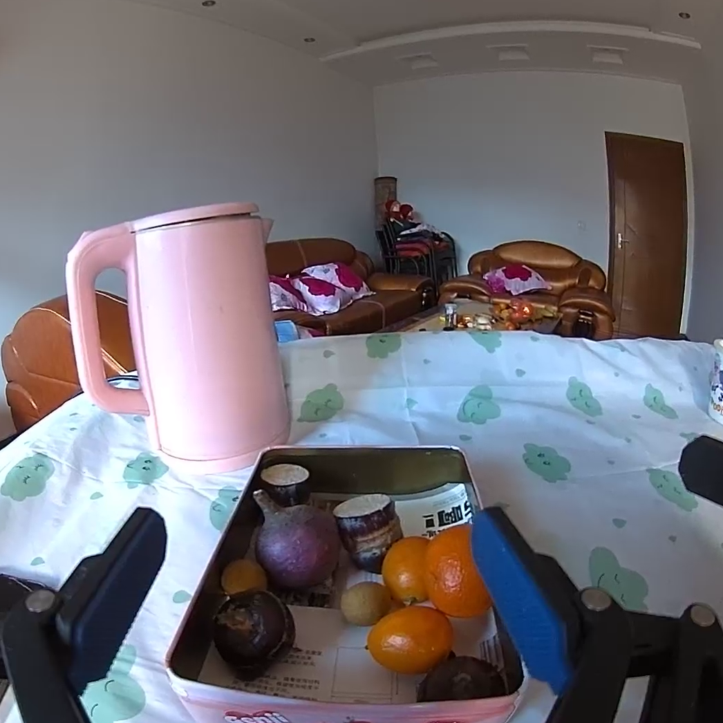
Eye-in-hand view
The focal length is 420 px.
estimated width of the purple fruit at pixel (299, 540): 4.6 cm.
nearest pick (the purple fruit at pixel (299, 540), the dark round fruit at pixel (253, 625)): The dark round fruit.
